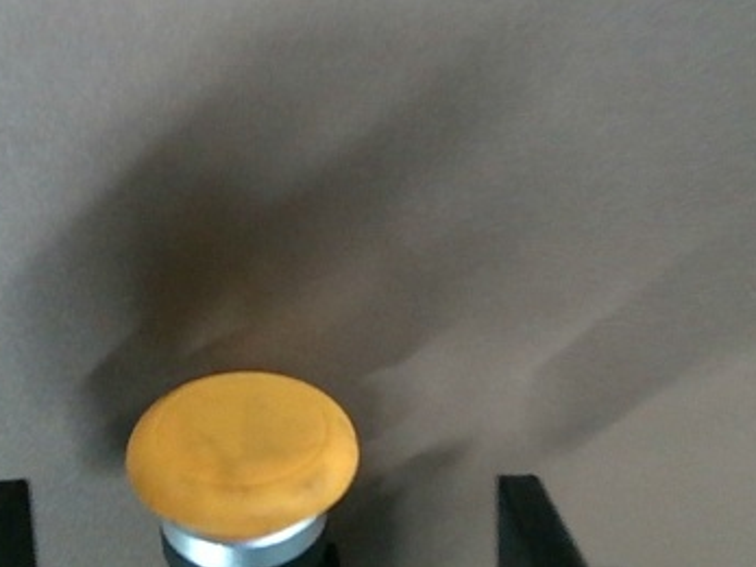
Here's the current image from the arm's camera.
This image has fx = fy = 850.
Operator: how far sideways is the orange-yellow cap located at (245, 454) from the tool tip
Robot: 0.2 centimeters left
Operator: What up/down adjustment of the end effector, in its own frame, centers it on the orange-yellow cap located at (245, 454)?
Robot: 1.9 centimeters up
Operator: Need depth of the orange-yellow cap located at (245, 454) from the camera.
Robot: 14.0 centimeters
